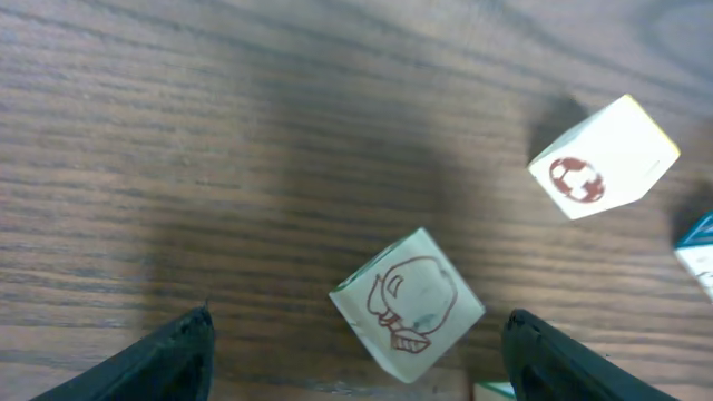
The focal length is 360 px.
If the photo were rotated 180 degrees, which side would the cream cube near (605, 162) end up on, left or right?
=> left
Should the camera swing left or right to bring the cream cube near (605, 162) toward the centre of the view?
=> right
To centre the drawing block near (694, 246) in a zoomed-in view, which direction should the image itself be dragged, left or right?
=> left
